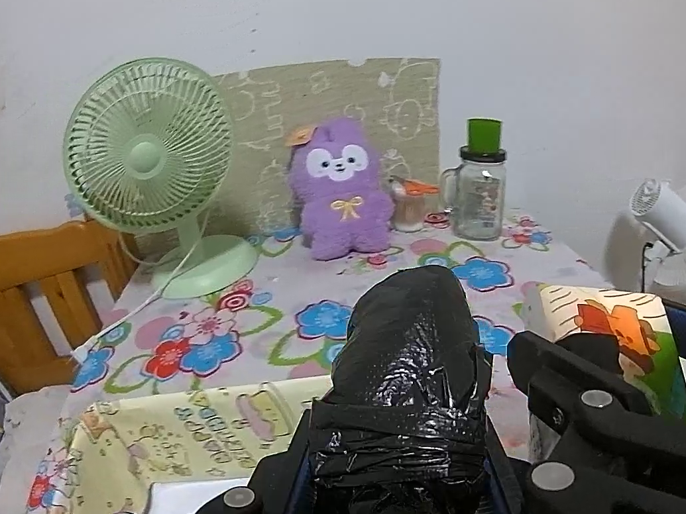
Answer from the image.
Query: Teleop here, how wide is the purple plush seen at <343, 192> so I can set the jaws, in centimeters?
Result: Around 13 centimeters across.
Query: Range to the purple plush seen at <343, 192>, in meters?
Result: Around 0.56 meters.
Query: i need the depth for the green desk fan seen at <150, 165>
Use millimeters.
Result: I'd estimate 370 millimeters.
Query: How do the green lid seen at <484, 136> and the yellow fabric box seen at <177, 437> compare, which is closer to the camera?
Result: The yellow fabric box is the nearer one.
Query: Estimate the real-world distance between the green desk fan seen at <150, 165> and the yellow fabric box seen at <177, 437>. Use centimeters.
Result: Roughly 30 centimeters in a straight line.
